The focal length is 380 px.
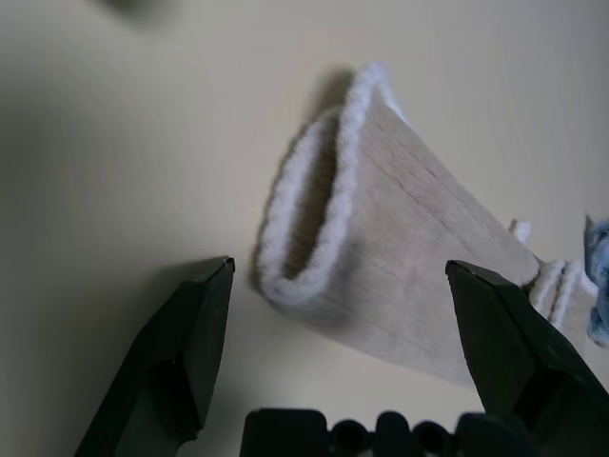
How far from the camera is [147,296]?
112 mm

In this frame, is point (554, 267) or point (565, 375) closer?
point (565, 375)

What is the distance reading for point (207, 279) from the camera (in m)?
0.101

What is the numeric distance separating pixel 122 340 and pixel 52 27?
0.089 metres

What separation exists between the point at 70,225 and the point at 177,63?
0.064m

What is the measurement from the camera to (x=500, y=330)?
0.278ft

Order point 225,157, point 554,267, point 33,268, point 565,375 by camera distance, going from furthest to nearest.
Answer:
point 554,267, point 225,157, point 33,268, point 565,375

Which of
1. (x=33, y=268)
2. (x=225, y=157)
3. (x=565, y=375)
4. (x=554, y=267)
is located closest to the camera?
(x=565, y=375)

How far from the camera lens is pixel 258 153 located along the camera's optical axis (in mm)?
143

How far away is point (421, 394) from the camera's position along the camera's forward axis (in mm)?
202

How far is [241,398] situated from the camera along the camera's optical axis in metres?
0.129

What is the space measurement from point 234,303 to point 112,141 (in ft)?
0.212

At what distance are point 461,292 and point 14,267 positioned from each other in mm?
119

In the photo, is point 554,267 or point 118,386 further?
point 554,267

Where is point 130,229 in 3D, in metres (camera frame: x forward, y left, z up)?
(0.109, 0.051, 0.001)

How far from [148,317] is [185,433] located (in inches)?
1.51

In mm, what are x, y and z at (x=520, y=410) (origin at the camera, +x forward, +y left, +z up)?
(75, -44, -36)

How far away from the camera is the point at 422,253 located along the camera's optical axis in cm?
19.1

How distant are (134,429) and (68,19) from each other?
0.356 feet

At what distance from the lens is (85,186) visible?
0.335 feet

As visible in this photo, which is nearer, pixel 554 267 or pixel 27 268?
pixel 27 268

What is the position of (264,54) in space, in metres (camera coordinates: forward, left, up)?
(0.150, 0.016, 0.072)

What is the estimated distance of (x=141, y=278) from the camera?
0.110m
